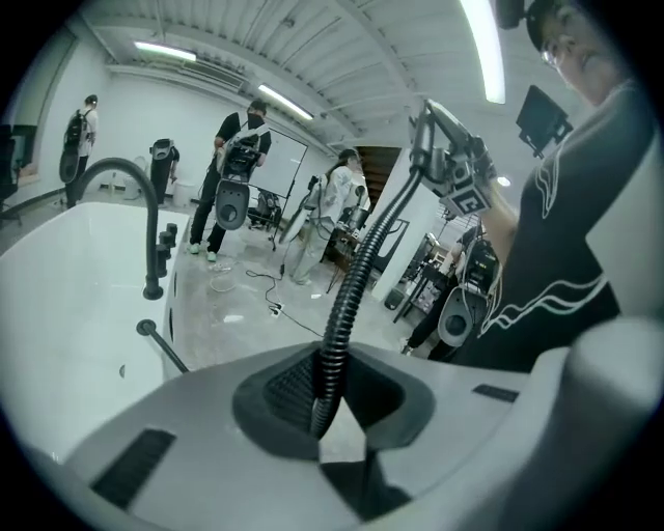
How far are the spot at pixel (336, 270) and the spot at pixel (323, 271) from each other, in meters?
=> Around 0.366 m.
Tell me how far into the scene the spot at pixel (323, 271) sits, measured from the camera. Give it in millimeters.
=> It's roughly 2422 mm from the lens.
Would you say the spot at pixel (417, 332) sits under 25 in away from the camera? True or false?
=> False
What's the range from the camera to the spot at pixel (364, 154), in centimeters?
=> 329.4 cm.
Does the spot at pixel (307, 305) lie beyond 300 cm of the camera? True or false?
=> False
